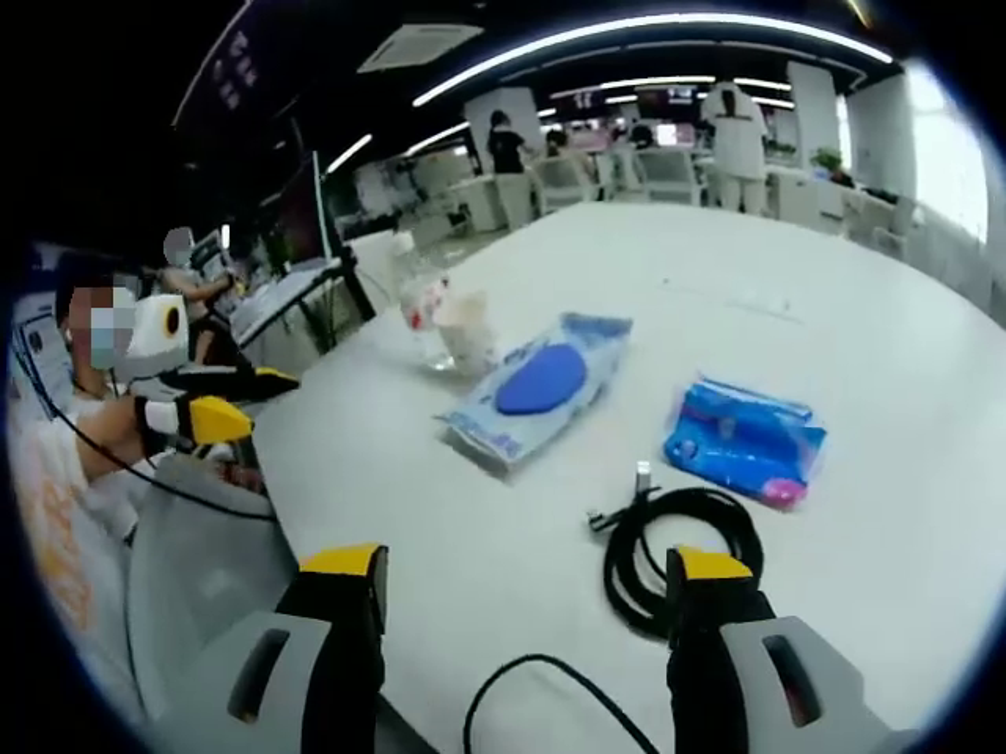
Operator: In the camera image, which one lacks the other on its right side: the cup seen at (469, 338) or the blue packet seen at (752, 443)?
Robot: The blue packet
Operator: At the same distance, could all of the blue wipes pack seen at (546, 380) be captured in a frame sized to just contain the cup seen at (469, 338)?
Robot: No
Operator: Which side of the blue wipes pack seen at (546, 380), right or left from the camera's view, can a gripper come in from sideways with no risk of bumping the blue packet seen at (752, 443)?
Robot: Left
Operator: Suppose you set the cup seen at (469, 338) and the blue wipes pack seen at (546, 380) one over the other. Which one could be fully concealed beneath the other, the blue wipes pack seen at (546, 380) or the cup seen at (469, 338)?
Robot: The cup
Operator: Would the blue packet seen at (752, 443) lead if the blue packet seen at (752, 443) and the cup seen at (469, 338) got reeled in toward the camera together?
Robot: Yes
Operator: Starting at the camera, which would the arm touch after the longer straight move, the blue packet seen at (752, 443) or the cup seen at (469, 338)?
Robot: The cup
